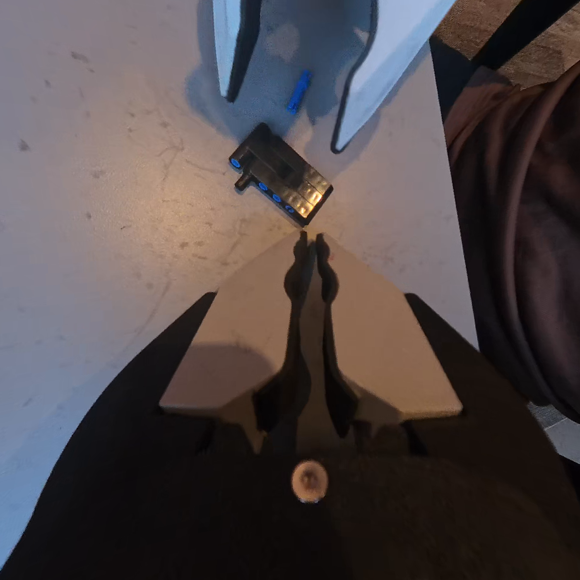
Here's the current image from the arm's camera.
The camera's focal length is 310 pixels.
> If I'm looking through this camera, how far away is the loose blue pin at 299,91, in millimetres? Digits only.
148
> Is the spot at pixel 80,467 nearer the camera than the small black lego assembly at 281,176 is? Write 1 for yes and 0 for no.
1
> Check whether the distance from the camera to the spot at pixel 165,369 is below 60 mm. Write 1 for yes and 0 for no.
0
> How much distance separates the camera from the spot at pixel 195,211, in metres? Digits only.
0.138
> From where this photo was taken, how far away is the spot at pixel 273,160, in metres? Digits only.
0.144
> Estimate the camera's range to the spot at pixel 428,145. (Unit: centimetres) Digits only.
17.9
